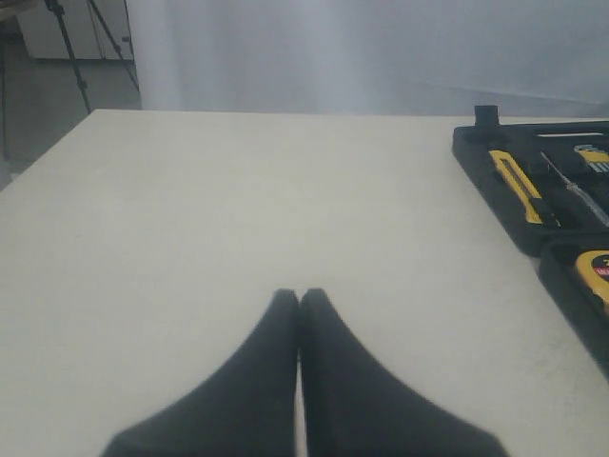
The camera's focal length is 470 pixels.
How far away from the viewer does the spot at x=135, y=415 sit? Tell me briefly.

Looks like 29.0 cm.

From where this photo was taken, how far away is the spot at x=230, y=398? Tell me briefly.

Roughly 7.1 cm.

does the spot at x=591, y=265 exceed 20 cm in distance from the camera
(yes/no)

Yes.

I want to know how far the spot at x=580, y=137 is from the camera. Tell me briefly.

The depth is 53.6 cm.

The spot at x=219, y=71 or the spot at x=63, y=59: which one is farther away from the camera? Tell me briefly.

The spot at x=63, y=59 is deeper.

Depth to the spot at x=457, y=156, please. Tell me briefly.

It's about 54.4 cm away.

